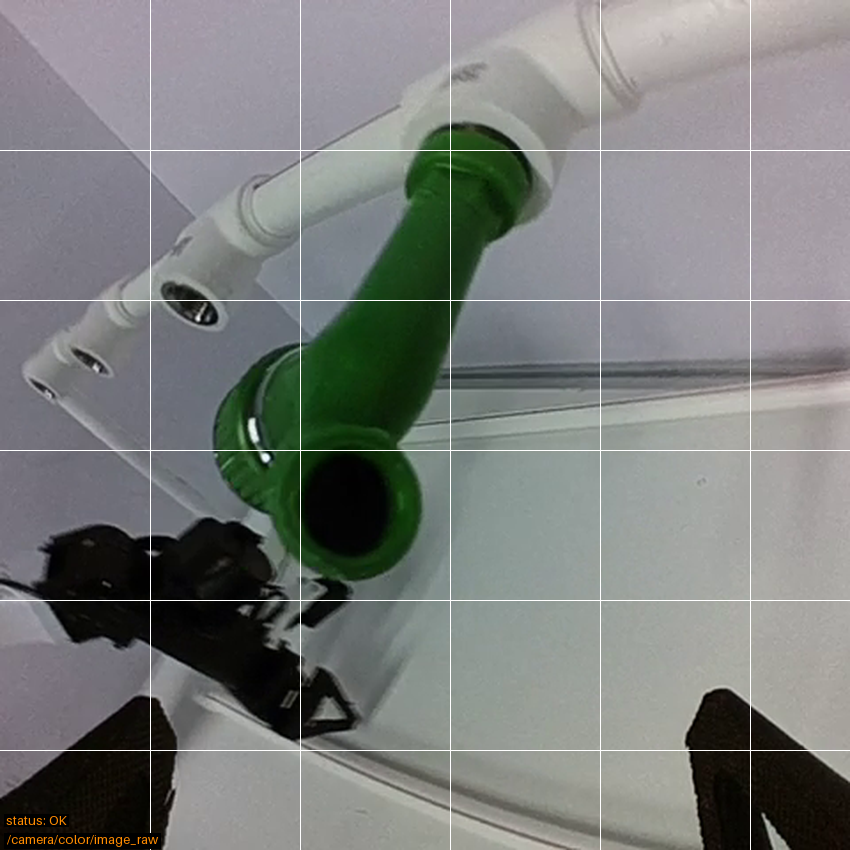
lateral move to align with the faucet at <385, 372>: left: 1.0 cm
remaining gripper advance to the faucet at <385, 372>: 3.0 cm
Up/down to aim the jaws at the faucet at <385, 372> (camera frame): up
